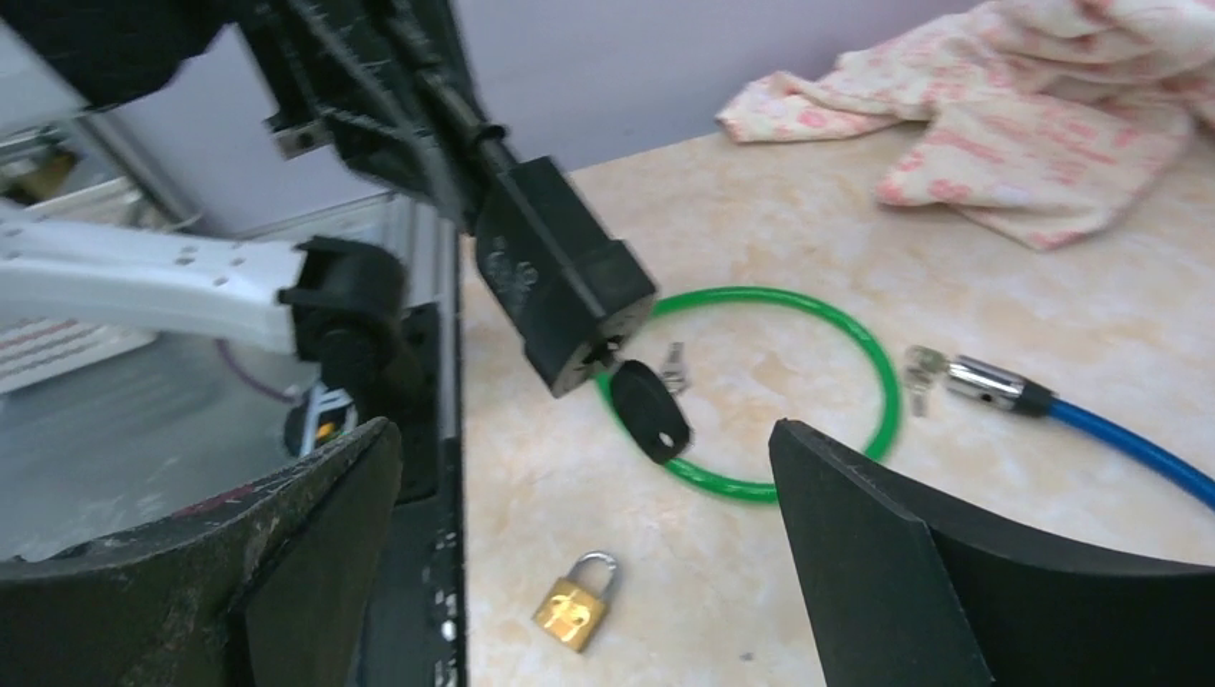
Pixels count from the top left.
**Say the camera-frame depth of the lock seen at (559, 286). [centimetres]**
Roughly 14.8 centimetres.

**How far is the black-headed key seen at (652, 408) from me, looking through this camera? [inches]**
Roughly 6.3 inches.

